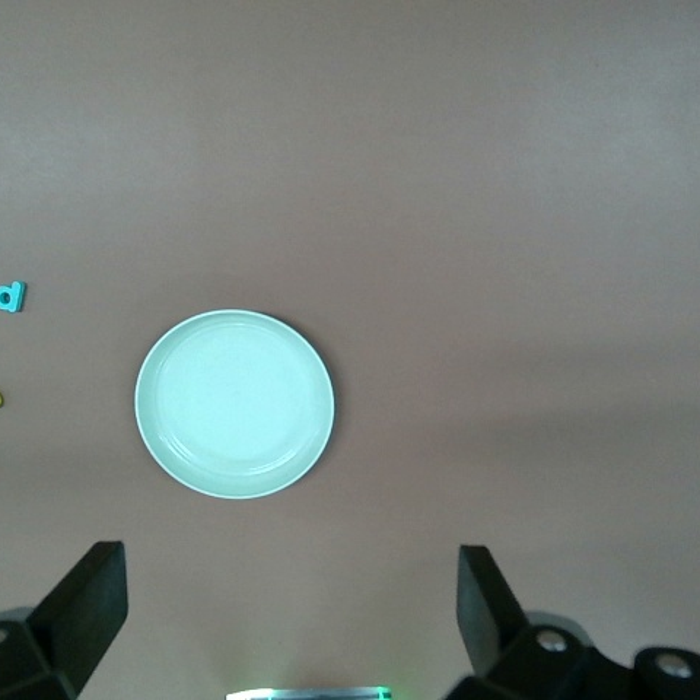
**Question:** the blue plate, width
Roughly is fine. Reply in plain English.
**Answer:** Probably around 0.20 metres.

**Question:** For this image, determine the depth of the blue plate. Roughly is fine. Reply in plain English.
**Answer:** Its depth is about 0.58 metres.

